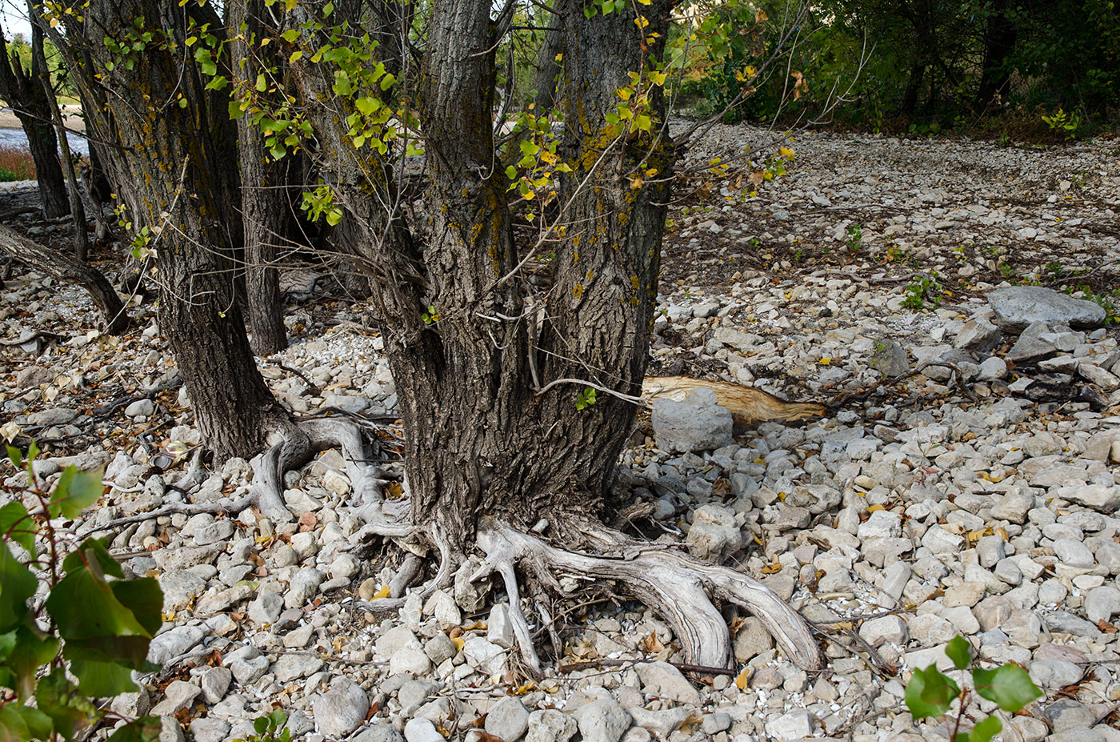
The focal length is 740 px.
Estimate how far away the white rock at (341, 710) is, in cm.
233.0
